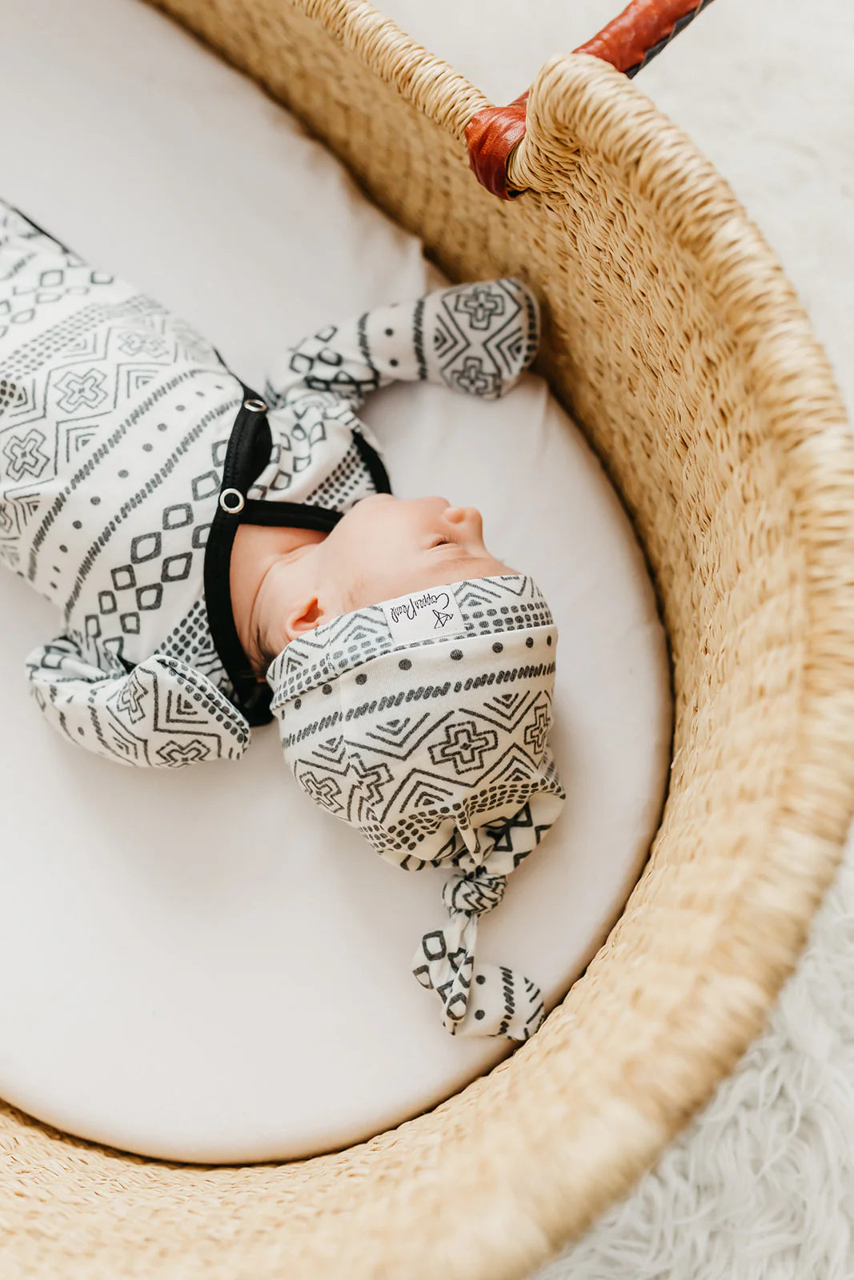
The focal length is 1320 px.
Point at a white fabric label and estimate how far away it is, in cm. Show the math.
Position in the image: (424, 614)
Opposite edges: (386, 620), (459, 611)
Size in the image = √((459 - 386)² + (620 - 611)²) = 74 px
Real size ≈ 3.0 cm
Depth = focal length · real size / size in the image = 1320 · 3.0 / 74 = 53.5 cm
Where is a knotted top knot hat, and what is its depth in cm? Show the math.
Position in the image: (435, 758)
Opposite edges: (401, 597), (493, 1034)
Size in the image = √((493 - 401)² + (1034 - 597)²) = 447 px
Real size ≈ 18.5 cm
Depth = focal length · real size / size in the image = 1320 · 18.5 / 447 = 54.6 cm
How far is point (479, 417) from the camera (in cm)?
65.8
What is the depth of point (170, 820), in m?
0.627
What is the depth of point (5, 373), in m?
0.614
